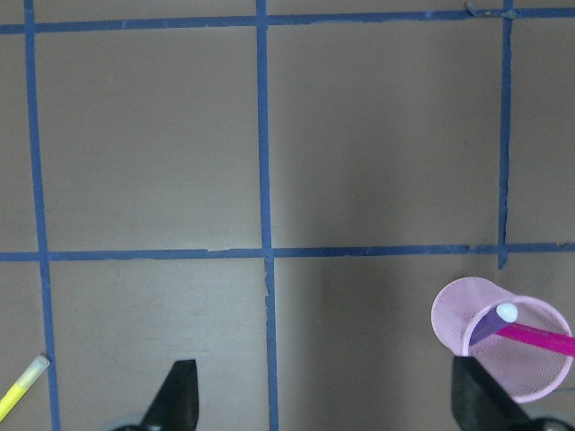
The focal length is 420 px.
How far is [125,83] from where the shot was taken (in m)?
0.429

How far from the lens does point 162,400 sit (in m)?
0.117

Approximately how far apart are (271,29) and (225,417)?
0.411 m

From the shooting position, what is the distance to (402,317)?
17.18 inches

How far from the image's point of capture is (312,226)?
43.3cm

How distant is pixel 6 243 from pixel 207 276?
21.8 centimetres

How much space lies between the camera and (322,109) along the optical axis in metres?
0.425

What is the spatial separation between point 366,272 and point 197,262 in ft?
0.582

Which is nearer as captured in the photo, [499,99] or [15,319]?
[499,99]

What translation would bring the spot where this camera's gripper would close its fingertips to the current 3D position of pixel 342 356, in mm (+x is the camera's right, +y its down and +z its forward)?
(44, 90, 281)

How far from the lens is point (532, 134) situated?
0.420m

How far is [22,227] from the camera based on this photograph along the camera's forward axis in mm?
443

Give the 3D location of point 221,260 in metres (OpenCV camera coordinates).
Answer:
(-0.072, 0.046, 0.438)

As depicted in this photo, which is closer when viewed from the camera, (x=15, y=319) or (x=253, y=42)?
(x=253, y=42)

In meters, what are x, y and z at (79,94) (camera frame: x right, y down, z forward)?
(-0.218, -0.127, 0.431)

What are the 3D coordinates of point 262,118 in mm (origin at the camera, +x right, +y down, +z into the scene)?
(-28, -102, 427)

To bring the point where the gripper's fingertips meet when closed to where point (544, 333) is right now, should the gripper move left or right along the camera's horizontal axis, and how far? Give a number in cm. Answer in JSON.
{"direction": "right", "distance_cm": 19.7}

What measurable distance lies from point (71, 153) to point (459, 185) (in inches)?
15.88

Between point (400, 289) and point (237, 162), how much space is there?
215 millimetres

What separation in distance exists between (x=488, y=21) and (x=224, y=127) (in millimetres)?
284

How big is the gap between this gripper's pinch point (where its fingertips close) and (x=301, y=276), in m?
0.276

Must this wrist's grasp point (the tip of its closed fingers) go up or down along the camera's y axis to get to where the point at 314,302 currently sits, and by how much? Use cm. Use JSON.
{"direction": "down", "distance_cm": 3.2}

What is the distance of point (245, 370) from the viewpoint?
446mm

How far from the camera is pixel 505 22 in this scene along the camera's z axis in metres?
0.413
